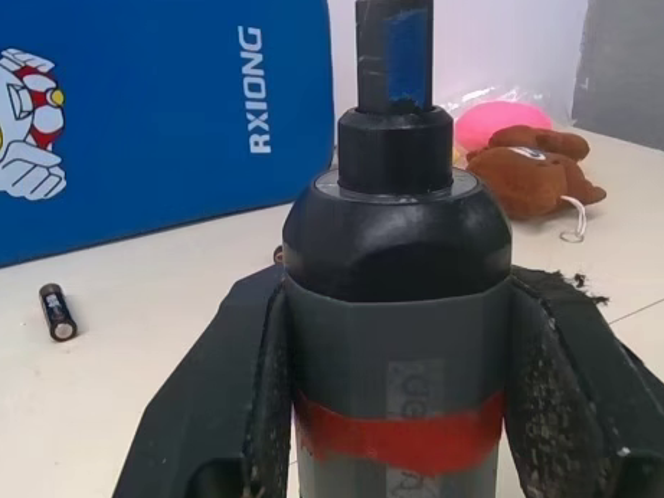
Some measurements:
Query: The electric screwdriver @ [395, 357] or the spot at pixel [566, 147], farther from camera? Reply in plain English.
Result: It's the spot at pixel [566, 147].
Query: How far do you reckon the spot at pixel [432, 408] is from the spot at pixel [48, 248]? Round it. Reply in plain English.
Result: Around 37 cm, point to point.
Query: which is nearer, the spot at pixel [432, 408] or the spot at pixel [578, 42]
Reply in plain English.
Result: The spot at pixel [432, 408] is closest.
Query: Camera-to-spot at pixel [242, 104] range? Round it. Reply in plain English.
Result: Its depth is about 42 cm.
